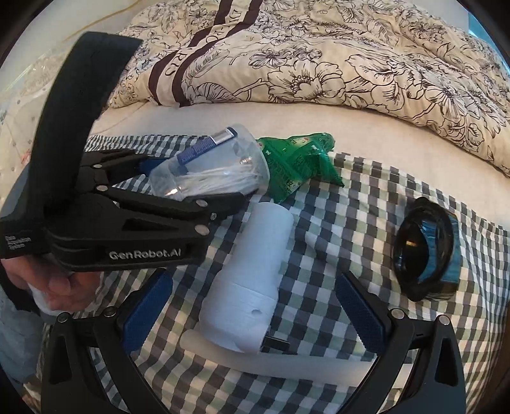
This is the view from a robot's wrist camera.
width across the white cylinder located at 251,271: 3.6 centimeters
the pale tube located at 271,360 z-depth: 9.8 centimeters
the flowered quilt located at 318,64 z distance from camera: 19.5 centimeters
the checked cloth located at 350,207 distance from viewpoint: 15.0 centimeters
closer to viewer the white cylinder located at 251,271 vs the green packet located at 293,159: The white cylinder
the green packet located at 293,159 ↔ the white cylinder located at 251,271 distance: 9.0 centimeters
